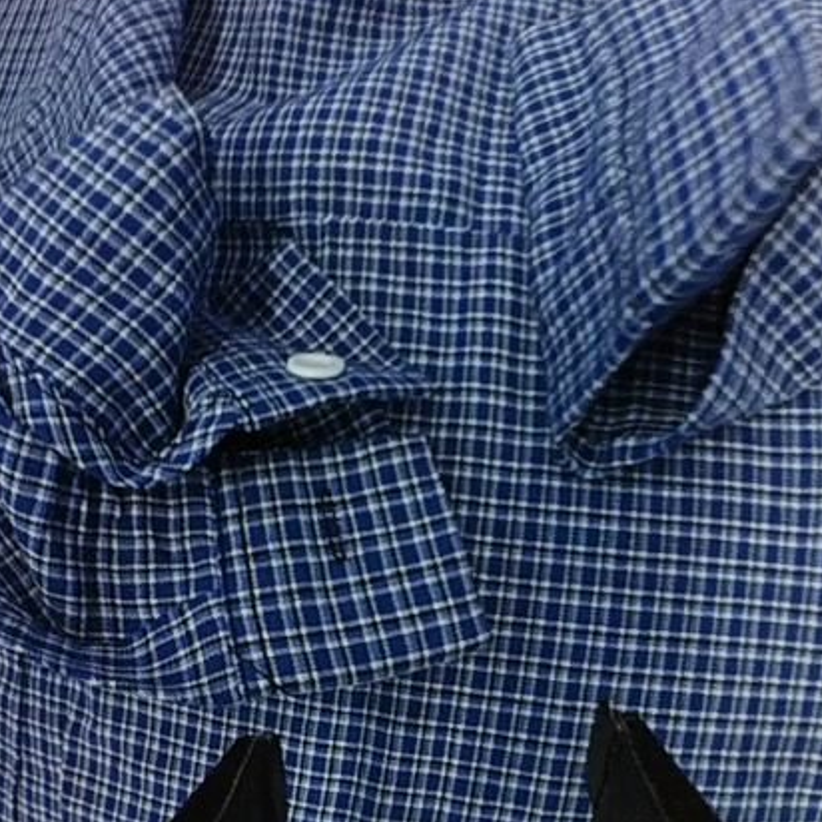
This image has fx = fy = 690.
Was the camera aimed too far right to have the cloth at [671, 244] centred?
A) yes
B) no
B
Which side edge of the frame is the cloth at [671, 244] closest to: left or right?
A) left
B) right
B
